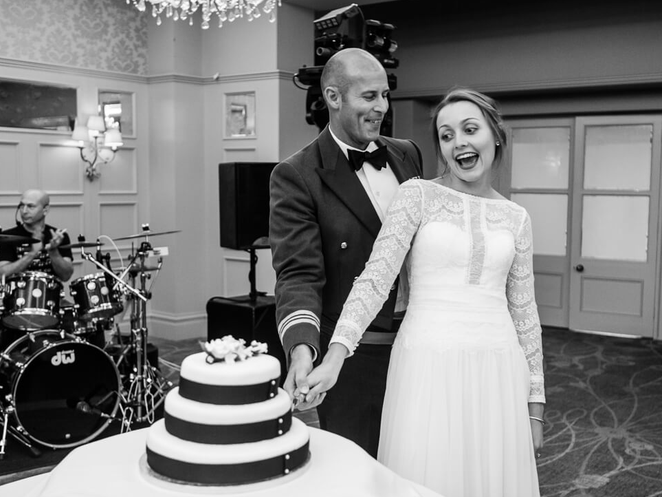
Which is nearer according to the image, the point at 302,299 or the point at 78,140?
the point at 302,299

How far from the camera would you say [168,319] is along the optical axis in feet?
24.0

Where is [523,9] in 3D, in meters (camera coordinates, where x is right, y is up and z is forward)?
(1.75, 2.16, 7.27)

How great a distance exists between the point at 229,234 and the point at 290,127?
1.50m

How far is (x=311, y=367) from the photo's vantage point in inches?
70.4

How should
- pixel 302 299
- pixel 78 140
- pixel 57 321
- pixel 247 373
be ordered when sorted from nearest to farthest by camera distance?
pixel 247 373 < pixel 302 299 < pixel 57 321 < pixel 78 140

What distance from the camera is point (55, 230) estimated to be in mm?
5188

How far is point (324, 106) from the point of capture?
162 inches

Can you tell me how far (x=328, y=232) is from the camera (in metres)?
2.20

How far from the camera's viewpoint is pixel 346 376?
2.22 metres

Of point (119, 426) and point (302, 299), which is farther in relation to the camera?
point (119, 426)

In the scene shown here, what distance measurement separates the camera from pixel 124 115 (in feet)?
23.4

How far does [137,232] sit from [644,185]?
470cm

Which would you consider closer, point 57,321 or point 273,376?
point 273,376

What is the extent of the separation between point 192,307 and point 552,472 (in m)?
4.18

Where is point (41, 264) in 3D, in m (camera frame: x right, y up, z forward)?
(-1.73, -0.10, 4.73)

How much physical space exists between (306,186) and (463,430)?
30.9 inches

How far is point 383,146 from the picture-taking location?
2.33 m

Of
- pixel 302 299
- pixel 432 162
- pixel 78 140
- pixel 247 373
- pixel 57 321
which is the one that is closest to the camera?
pixel 247 373

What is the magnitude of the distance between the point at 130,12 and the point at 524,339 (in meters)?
5.97

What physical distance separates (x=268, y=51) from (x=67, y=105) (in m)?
1.77

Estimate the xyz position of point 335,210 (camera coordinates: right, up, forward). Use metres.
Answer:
(0.01, 0.11, 2.22)

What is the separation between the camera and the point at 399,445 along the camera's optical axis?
1.94m
